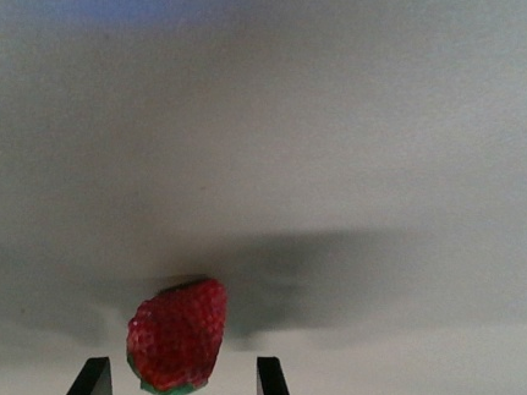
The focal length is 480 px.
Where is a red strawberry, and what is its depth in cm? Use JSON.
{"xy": [175, 330], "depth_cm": 14.2}
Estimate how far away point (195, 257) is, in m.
0.15
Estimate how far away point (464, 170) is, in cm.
12.4
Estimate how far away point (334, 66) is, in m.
0.11
